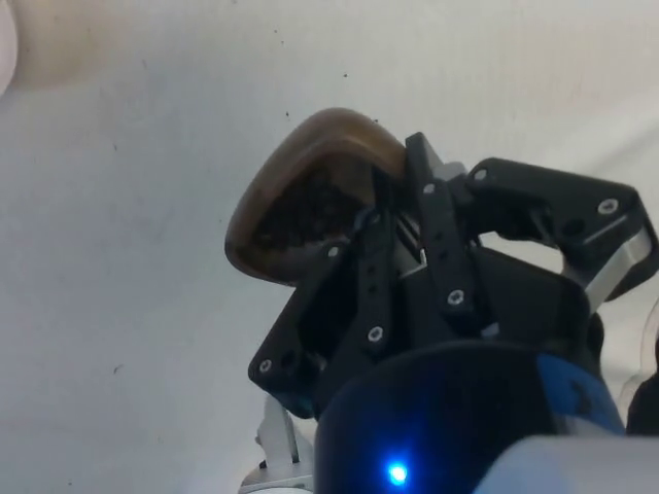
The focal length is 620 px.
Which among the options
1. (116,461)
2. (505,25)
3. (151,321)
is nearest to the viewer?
(505,25)

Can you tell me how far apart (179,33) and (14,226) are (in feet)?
0.69

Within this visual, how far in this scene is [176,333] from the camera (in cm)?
59.8

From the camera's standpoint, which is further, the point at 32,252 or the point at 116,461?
the point at 116,461

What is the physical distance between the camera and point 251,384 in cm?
66.1

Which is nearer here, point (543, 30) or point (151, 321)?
point (543, 30)

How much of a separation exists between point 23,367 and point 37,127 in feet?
0.87

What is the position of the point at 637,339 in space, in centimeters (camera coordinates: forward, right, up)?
(69.3, 33.6, -8.9)

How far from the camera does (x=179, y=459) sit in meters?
0.73

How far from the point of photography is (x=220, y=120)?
0.46 metres

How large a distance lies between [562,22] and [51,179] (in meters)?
0.39

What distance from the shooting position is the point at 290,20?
41.8cm

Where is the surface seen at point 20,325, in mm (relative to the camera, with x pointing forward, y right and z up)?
(565, -279, -61)

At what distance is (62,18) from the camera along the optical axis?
1.310 feet

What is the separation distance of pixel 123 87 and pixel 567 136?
0.34 m

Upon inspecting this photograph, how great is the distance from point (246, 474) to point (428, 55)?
55.2 centimetres

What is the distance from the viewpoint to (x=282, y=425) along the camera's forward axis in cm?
71.3

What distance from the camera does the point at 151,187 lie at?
0.49 m

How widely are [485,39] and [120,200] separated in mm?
298

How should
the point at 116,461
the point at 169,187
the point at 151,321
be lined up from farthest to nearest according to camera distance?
the point at 116,461
the point at 151,321
the point at 169,187

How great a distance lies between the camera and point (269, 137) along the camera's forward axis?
1.551 feet

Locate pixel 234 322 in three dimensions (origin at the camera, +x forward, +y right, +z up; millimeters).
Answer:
(598, -93, -62)

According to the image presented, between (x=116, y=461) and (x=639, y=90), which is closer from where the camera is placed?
(x=639, y=90)
